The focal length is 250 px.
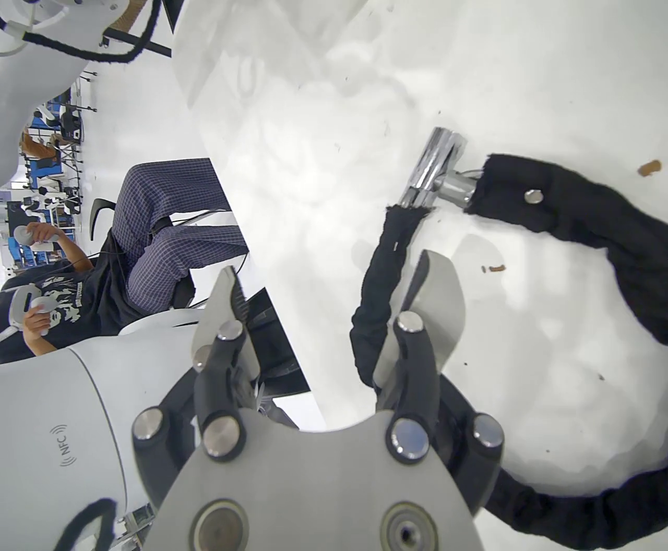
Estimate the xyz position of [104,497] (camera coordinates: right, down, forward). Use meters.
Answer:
(-0.214, 0.227, 0.226)

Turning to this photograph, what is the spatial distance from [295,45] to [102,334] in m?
1.127

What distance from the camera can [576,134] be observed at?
108 mm

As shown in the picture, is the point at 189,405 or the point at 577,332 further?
the point at 577,332

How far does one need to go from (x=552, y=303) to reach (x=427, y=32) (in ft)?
0.572

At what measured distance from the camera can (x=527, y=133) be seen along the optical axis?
121 mm

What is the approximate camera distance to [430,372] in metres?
0.072

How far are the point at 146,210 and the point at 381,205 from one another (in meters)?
1.010

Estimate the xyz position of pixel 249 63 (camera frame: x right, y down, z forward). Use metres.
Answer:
(-0.073, -0.210, 0.246)

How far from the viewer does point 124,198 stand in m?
0.891

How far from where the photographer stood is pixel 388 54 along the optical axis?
0.520 feet

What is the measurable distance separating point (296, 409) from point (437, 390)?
770 millimetres

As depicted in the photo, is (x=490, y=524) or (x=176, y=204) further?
(x=176, y=204)

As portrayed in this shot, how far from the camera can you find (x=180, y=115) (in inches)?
67.12

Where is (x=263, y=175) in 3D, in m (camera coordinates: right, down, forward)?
(-0.061, -0.097, 0.261)

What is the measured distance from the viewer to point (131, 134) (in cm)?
228.8

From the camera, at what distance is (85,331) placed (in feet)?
2.822

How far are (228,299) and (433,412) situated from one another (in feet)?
0.269

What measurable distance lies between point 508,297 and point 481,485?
11.3cm

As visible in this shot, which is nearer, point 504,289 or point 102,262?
point 504,289

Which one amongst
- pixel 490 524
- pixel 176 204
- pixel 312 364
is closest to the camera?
pixel 490 524

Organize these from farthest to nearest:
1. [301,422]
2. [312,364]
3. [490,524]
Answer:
1. [301,422]
2. [312,364]
3. [490,524]

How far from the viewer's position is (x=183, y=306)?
2.978 feet
